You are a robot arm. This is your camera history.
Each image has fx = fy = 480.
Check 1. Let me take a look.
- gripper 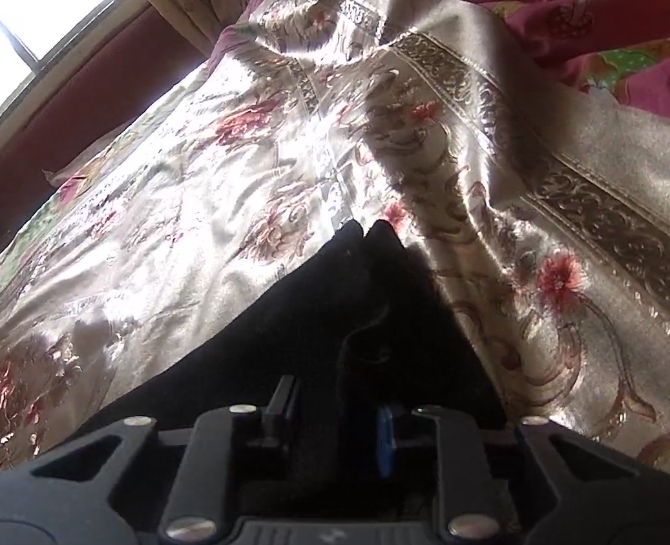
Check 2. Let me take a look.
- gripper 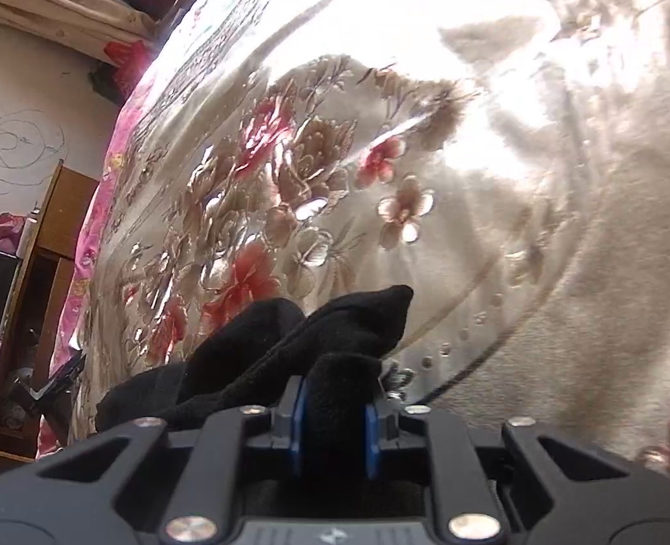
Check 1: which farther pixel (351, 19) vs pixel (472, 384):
pixel (351, 19)
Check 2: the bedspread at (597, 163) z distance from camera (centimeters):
16.3
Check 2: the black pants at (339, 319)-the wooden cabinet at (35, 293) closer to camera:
black pants
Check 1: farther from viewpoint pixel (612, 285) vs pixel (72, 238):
pixel (72, 238)
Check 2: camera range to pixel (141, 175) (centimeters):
72.4
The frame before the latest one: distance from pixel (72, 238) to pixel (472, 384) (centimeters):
74.5
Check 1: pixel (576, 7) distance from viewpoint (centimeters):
23.7
